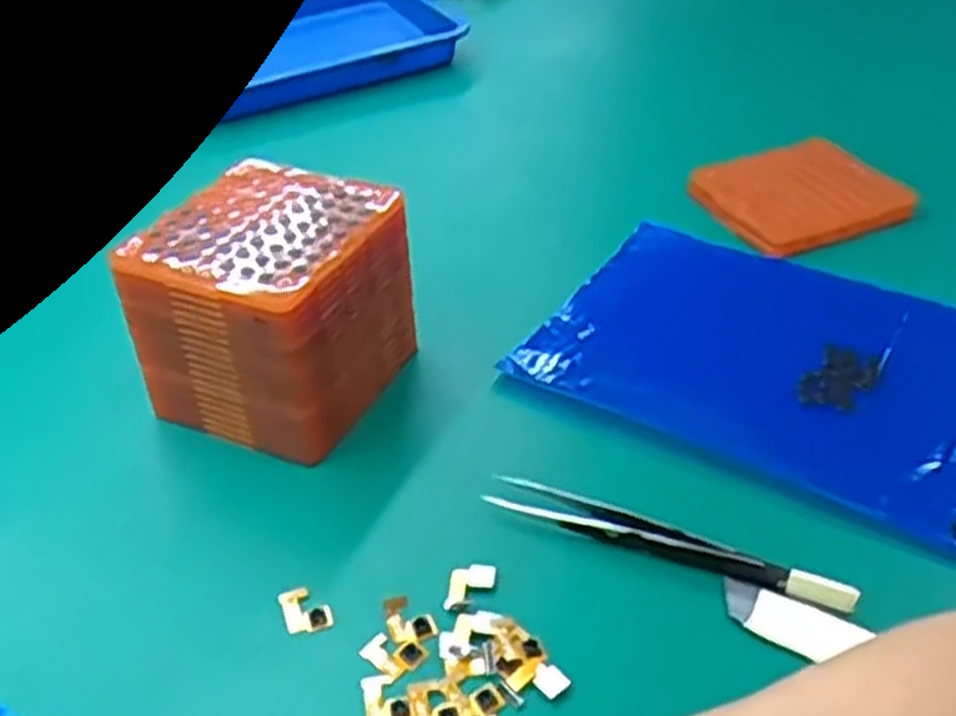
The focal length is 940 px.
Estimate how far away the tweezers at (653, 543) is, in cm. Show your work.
Opposite edges: (488, 495), (854, 610)
Physical size across the view ≈ 13.3 cm
Size in the image = √((854 - 488)² + (610 - 495)²) = 384 px
Depth = focal length · physical size / size in the image = 940 · 13.3 / 384 = 32.6 cm
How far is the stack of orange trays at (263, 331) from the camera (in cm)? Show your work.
Opposite edges: (123, 312), (415, 312)
Physical size across the view ≈ 12.1 cm
Size in the image = 415 - 123 = 292 px
Depth = focal length · physical size / size in the image = 940 · 12.1 / 292 = 39.0 cm
